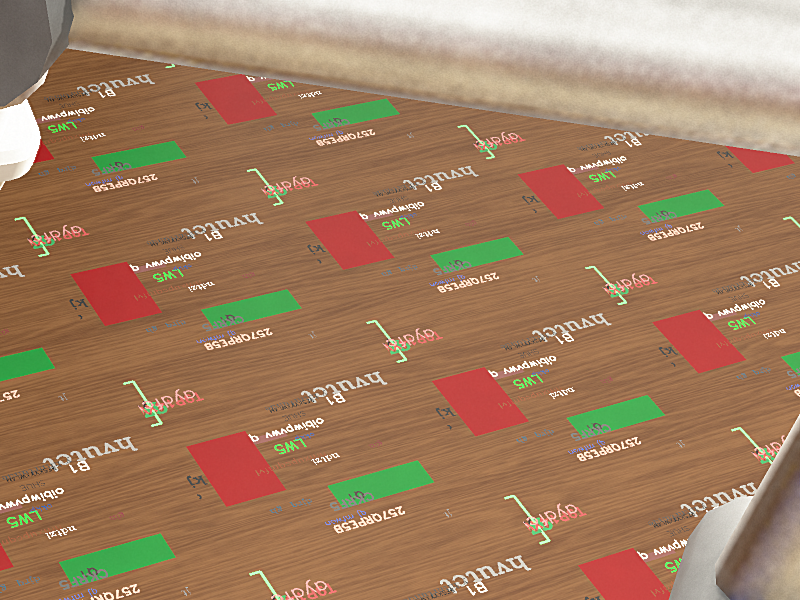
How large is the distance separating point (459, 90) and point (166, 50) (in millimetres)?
128

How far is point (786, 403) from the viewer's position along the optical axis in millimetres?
2595

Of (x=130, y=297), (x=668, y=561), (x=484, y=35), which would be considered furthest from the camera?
(x=130, y=297)

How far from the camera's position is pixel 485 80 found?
98.9 cm

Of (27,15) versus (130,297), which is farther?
(130,297)

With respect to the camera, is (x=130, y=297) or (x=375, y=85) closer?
(x=375, y=85)

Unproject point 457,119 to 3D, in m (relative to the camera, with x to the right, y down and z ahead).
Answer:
(0.072, -0.225, 2.927)

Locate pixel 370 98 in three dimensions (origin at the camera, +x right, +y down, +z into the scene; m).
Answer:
(-0.037, -0.251, 2.934)

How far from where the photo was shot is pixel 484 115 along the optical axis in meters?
2.94

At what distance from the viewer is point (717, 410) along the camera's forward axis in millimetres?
2568

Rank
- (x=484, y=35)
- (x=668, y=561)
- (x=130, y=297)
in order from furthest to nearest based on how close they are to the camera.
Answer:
(x=130, y=297) > (x=668, y=561) > (x=484, y=35)

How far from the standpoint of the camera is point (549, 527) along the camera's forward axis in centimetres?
238.6

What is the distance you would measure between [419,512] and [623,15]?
144.6 cm

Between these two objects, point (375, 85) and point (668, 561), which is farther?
point (668, 561)

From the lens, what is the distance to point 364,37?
98.7 cm

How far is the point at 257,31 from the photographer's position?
3.260 feet

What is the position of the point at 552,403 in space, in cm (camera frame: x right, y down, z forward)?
(16.4, 11.2, 253.6)

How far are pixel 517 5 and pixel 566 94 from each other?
0.04m

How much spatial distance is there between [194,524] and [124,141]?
2.090ft

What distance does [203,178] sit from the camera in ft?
9.03

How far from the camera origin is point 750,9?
966mm

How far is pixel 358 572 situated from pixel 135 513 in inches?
8.95

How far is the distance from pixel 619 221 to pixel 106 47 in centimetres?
183.0
